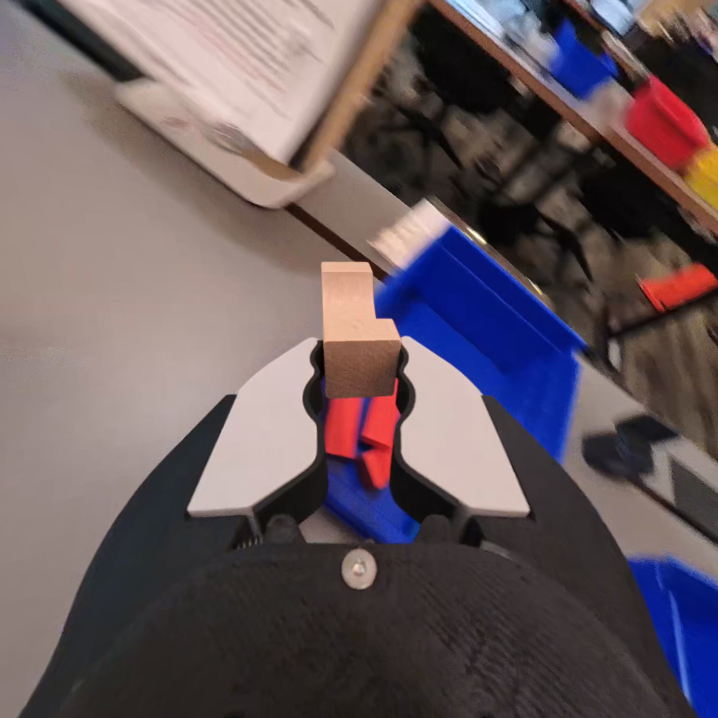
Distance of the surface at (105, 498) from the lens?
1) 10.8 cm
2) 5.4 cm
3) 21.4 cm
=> 3) 21.4 cm
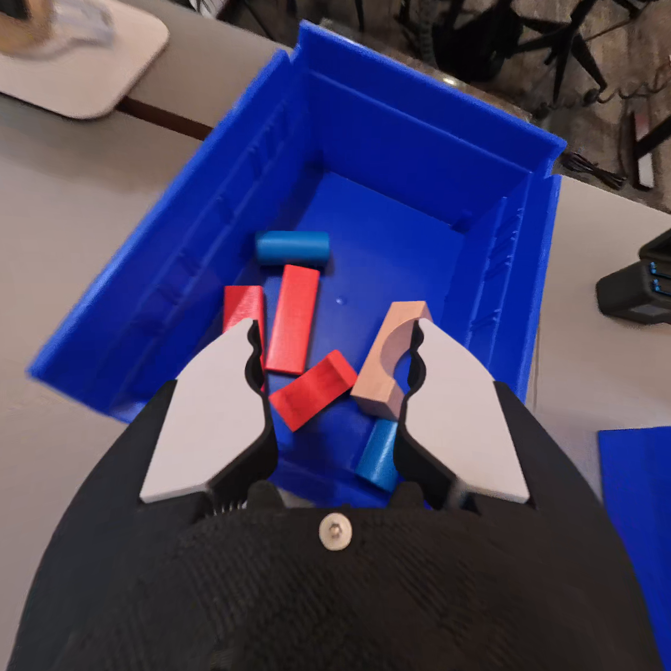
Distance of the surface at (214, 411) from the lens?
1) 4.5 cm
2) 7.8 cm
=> 2) 7.8 cm
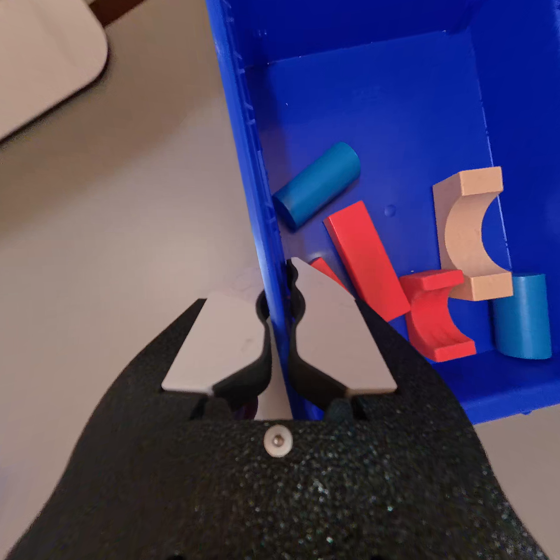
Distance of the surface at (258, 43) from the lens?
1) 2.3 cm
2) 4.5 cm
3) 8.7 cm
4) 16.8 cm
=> 4) 16.8 cm
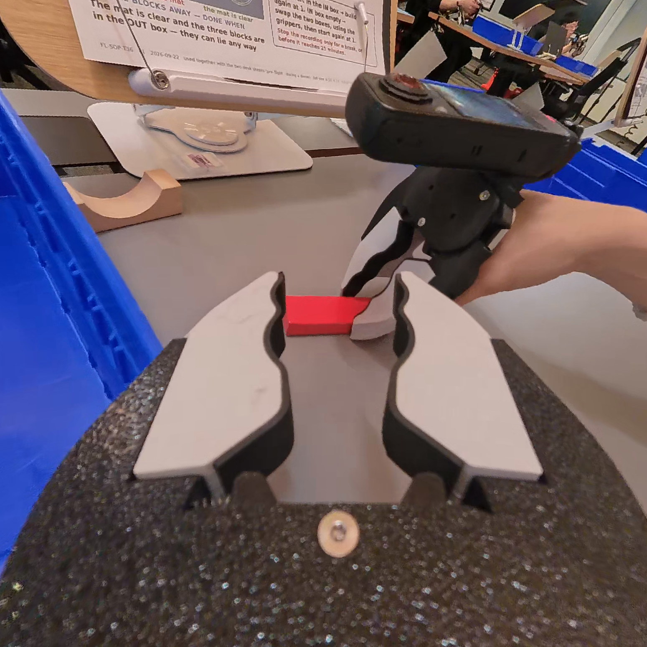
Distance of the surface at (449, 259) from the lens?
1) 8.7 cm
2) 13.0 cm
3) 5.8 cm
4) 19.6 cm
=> 4) 19.6 cm
